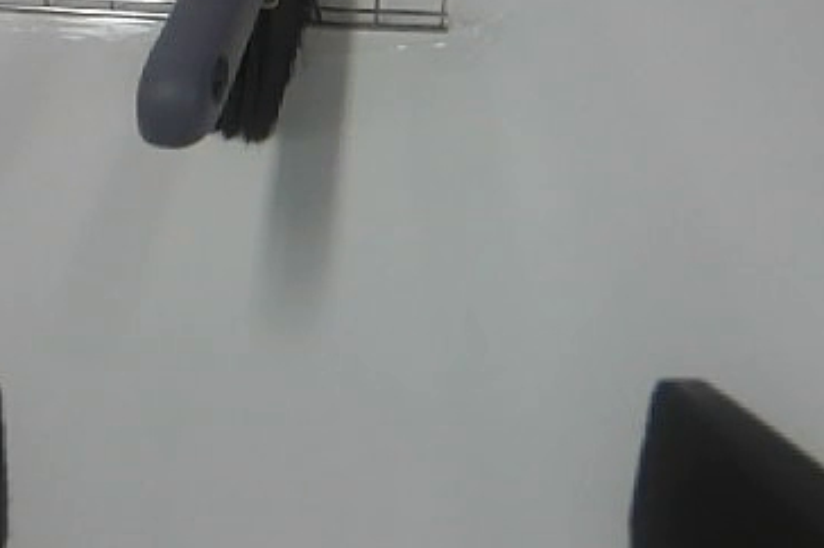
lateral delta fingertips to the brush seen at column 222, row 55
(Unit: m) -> left 0.029
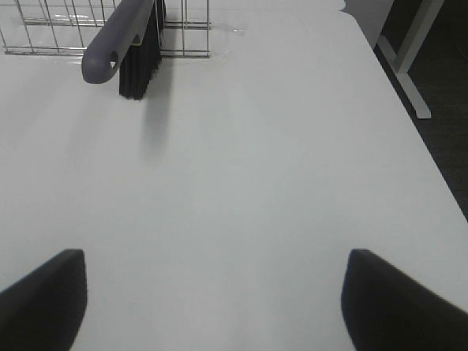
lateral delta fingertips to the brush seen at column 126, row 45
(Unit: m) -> left 0.081
